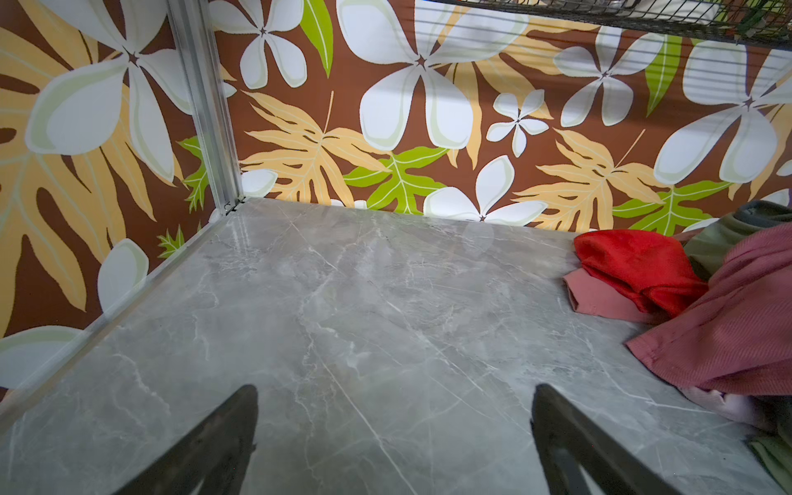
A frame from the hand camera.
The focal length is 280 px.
Prompt: If the bright red cloth at x=639, y=260 were shoved to the right across the picture, would it head toward the edge or the middle?
Response: the edge

Prompt: If each half of the frame held a separate inventory, which half's inventory, right or left, would be missing the dusty-pink cloth at x=722, y=347?
Response: left

